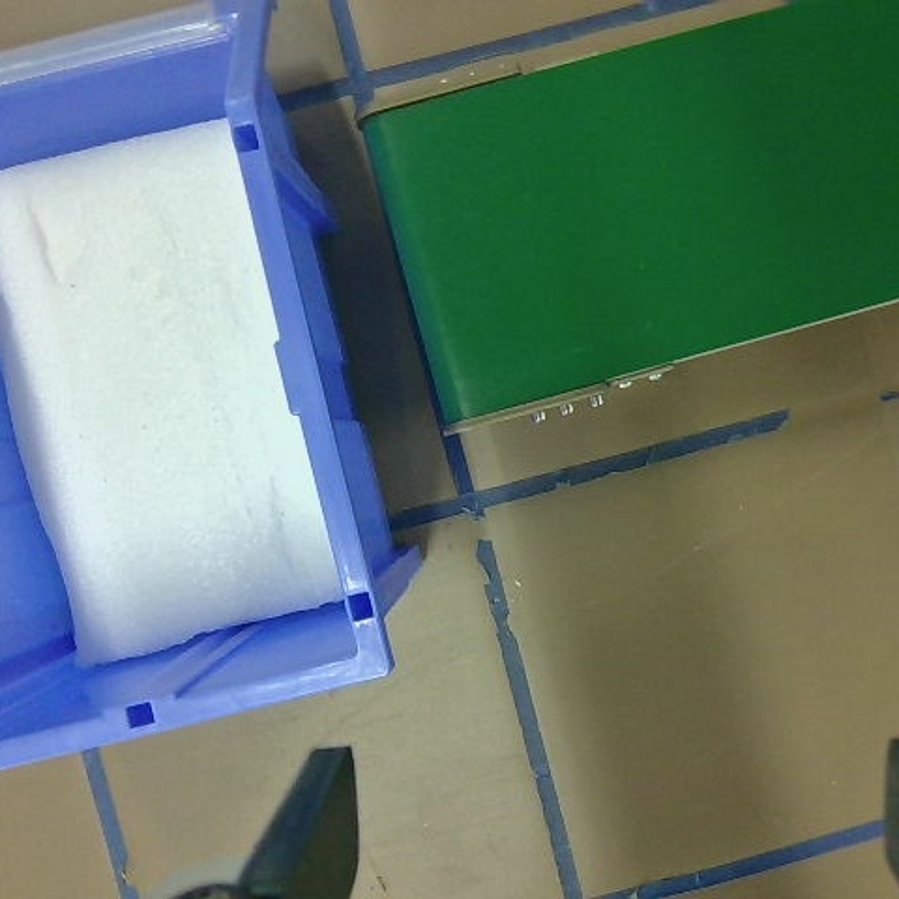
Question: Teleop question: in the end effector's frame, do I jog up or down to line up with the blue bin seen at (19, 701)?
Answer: Down

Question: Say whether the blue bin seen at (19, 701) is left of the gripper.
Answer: Yes

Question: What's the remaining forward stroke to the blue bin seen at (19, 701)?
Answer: 0.233 metres

